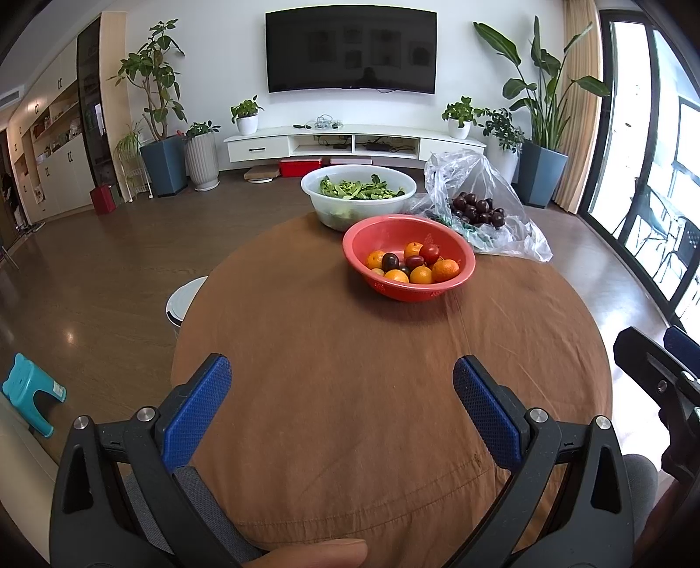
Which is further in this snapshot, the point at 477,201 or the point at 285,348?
the point at 477,201

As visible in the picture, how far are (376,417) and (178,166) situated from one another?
2.580 m

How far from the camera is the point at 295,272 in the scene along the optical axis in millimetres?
429

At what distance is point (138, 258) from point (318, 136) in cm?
168.3

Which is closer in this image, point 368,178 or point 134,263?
point 368,178

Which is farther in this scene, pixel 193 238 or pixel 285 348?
pixel 193 238

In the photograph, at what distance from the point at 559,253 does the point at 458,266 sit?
1.582 m

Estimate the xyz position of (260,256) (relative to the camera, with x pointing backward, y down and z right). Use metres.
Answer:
(-0.463, -0.041, -0.144)

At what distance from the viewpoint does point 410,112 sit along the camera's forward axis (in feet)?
6.160

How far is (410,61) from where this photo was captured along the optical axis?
5.054ft

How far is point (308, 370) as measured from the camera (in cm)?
29.2

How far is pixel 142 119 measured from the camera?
166.5 cm

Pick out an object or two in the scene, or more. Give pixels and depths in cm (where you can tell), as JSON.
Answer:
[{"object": "red fruit", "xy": [429, 252], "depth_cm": 39.3}, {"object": "clear plastic bag", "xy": [516, 227]}, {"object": "red bowl", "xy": [460, 280], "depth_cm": 32.0}, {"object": "round counter", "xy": [333, 393], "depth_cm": 27.0}]

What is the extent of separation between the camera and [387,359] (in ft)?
0.996

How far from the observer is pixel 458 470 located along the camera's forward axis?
0.633 feet

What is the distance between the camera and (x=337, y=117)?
6.459 ft

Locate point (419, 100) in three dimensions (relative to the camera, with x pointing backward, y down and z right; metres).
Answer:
(-1.790, -1.467, 0.634)

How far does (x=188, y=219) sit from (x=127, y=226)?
0.686 metres
